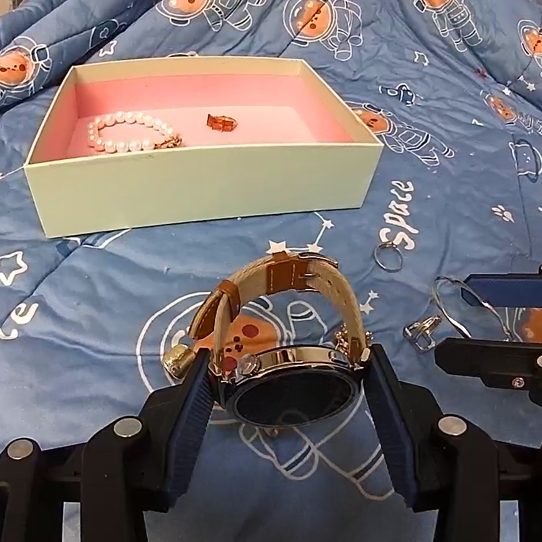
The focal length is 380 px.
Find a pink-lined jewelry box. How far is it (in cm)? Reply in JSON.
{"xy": [297, 150], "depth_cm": 19.7}
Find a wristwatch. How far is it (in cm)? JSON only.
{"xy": [291, 385], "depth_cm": 10.1}
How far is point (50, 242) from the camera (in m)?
0.18
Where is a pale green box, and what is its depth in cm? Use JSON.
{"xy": [167, 186], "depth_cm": 18.6}
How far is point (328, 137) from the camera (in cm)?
27.5
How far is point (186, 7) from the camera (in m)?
0.32
